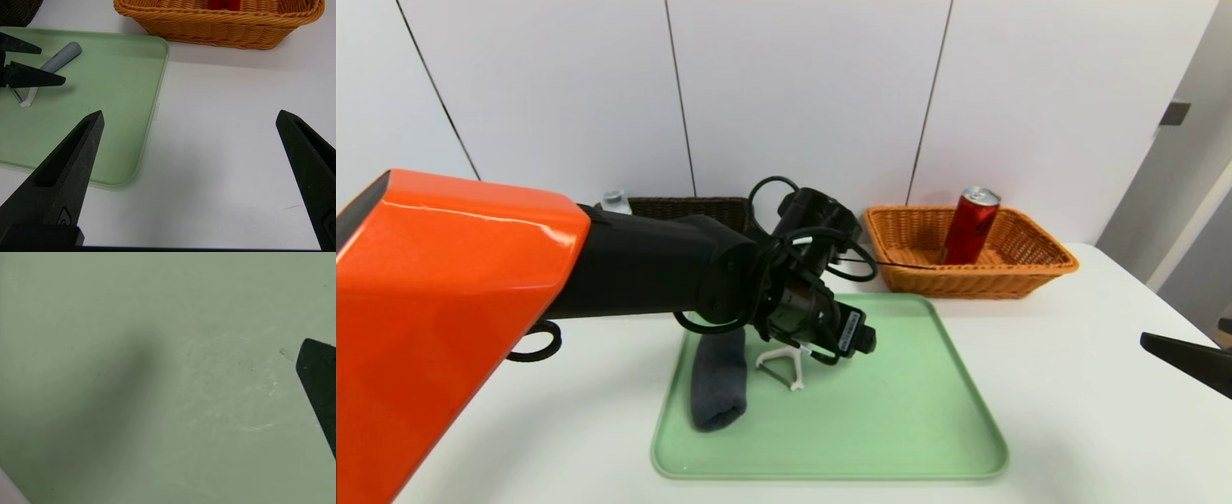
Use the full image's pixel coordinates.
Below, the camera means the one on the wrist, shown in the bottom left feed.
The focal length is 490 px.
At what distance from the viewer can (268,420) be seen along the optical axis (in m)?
0.19

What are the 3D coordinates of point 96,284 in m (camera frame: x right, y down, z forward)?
(-0.025, -0.033, 0.170)

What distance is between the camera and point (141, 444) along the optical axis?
0.576 ft

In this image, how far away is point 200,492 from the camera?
0.18 meters

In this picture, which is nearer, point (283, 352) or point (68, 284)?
point (68, 284)

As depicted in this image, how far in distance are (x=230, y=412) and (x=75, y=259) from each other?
0.256 ft

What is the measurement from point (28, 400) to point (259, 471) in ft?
0.29

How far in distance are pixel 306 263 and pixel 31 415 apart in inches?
4.56

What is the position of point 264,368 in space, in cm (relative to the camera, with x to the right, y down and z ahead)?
(3.4, -0.3, 18.9)

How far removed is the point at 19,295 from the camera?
163mm

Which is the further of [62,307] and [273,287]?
[273,287]

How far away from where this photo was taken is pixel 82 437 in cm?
17.0

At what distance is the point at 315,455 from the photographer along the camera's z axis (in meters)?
0.20

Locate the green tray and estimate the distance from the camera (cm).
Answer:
(241,282), 18.6 cm

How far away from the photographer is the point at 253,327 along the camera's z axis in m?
0.19

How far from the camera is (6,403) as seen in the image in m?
0.16
